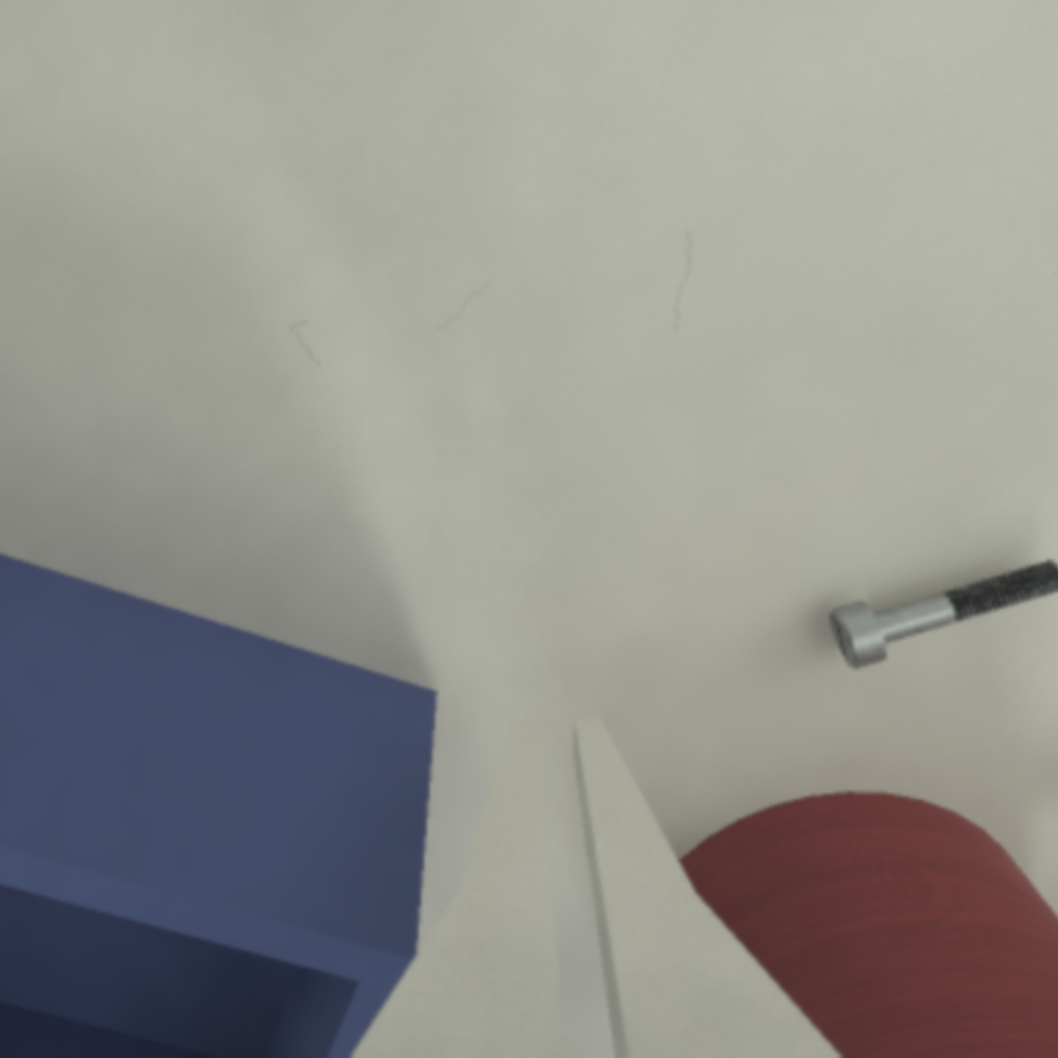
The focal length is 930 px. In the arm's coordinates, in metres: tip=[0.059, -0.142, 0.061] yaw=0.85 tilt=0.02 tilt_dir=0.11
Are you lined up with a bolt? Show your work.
Bolt: at (935, 610)
Spot straight below the gripper: (541, 639)
Offset right in the image ≈ 0.068 m
Offset up in the image ≈ 0.010 m
Image right, in the arm's axes = (cos(yaw), sin(yaw)) = (cos(0.85), sin(0.85)) = (0.660, 0.751)
Image up, in the arm's axes = (-sin(yaw), cos(yaw)) = (-0.751, 0.660)
Move = offset right × image right + offset up × image up = 0.068 × (0.660, 0.751) + 0.010 × (-0.751, 0.660) = (0.037, 0.058) m
Target = tip + move = (0.059, -0.142) + (0.037, 0.058) = (0.096, -0.084) m
Length of the move = √(0.037² + 0.058²) = 0.069 m
Lined up (within 0.02 m)? 0.069 ≥ 0.02, so no
